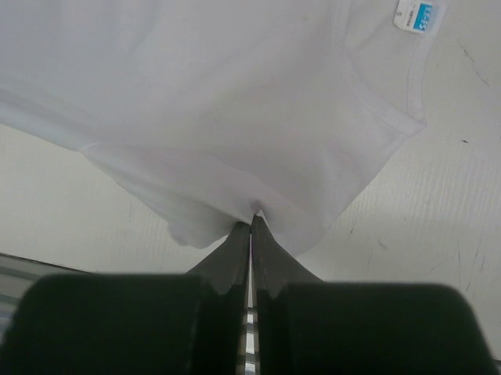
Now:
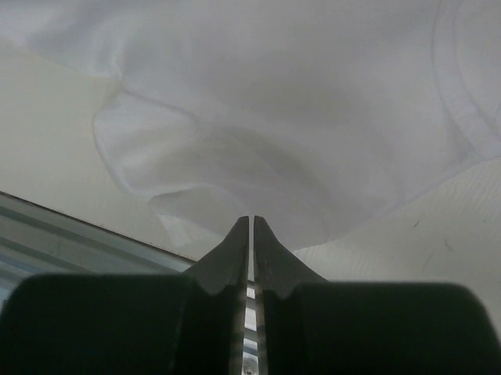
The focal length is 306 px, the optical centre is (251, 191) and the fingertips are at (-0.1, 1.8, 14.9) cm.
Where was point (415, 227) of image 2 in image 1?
[351, 234]
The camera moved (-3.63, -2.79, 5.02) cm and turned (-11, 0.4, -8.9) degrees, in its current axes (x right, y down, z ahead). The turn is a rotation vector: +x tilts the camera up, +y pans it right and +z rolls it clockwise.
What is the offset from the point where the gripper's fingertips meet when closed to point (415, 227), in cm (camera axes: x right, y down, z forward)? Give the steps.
Match in image 1: (351, 234)
Lens distortion: small
With the camera's turn undone = (351, 234) rotated by (11, -0.4, 8.9) degrees = (344, 190)
Disparity in x = 344 - 415 = -71 px
Pixels from centre = 344 - 251 = 93 px
Depth = (focal length * move right - pixels from centre * move ahead) / disparity = (306 * (-3.63) - 93 * 5.02) / (-71) = (-1110.78 - 466.86) / (-71) = -1577.64 / (-71) = 22.2 cm
Right of the camera = (x - centre x) * depth / focal length = (415 - 251) * 22.2 / 306 = 11.9 cm
Down from the camera = (y - centre y) * depth / focal length = (227 - 191) * 22.2 / 306 = 2.6 cm
From the fingertips = (right, down, depth) - fingertips = (11.9, 2.6, 22.2) - (-0.1, 1.8, 14.9) = (12.0, 0.8, 7.3) cm
Is that point where the fingertips would close? no
